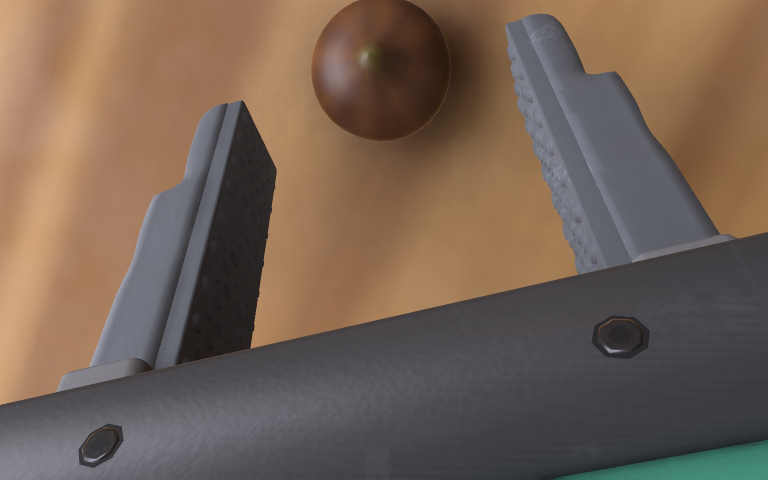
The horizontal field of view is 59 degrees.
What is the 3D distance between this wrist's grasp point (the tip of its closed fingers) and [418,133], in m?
0.028

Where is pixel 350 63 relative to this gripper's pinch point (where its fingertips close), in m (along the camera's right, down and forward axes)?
(-0.007, -0.009, 0.004)

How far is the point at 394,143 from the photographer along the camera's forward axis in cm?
17.7

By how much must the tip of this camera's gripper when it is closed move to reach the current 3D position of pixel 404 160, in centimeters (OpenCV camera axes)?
(0.6, 1.0, 2.7)

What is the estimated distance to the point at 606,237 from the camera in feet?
0.285

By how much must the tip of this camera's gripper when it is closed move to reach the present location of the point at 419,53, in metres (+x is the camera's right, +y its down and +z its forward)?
(0.008, -0.012, 0.004)

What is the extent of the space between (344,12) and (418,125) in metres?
0.031

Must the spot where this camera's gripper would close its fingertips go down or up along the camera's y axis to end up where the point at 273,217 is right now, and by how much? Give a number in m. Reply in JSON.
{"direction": "down", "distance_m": 0.024}

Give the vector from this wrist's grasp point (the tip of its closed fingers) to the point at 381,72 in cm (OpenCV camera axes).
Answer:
(0.0, -0.7, 0.1)

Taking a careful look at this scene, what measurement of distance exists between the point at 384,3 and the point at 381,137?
0.100ft

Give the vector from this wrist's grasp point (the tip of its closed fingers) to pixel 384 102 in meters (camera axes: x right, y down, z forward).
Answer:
(0.000, -0.001, 0.005)

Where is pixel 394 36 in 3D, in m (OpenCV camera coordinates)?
(0.002, -0.046, 0.153)

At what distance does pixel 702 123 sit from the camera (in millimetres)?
167

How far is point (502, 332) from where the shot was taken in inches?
2.49

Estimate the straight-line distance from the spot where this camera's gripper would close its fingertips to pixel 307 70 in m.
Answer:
0.035

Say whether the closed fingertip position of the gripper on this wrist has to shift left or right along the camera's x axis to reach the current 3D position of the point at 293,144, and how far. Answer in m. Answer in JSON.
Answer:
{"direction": "left", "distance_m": 0.024}

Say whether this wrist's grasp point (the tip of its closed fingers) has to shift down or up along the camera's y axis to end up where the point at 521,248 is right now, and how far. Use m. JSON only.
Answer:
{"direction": "down", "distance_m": 0.033}

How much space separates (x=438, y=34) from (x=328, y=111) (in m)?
0.031

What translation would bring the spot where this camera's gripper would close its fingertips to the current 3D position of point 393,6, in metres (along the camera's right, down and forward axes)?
(0.002, -0.023, 0.006)

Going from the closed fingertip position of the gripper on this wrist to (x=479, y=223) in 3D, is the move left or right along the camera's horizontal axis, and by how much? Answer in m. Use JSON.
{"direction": "right", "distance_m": 0.025}
